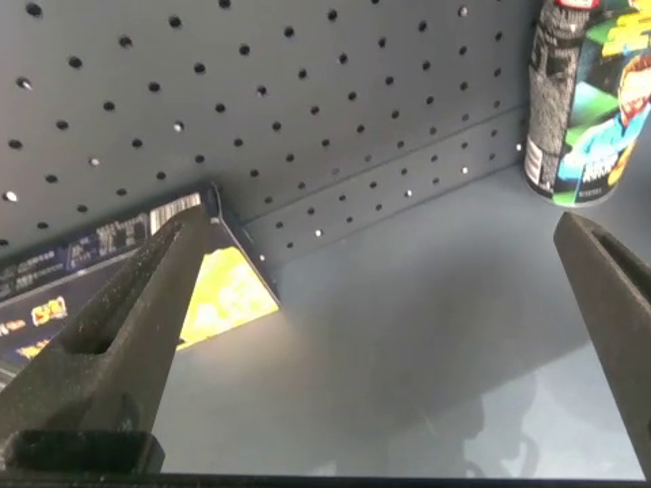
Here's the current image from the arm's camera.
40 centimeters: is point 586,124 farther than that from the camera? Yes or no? no
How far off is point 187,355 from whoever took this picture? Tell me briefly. It's 32.4 centimeters away.
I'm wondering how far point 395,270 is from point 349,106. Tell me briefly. Somewhere around 12.1 centimeters.
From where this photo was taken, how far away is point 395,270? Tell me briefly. Its depth is about 32.5 centimeters.
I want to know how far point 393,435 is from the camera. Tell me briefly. 26.1 centimeters.
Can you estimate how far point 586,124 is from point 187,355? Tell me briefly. Around 30.3 centimeters.
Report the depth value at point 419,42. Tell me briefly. The depth is 25.6 centimeters.
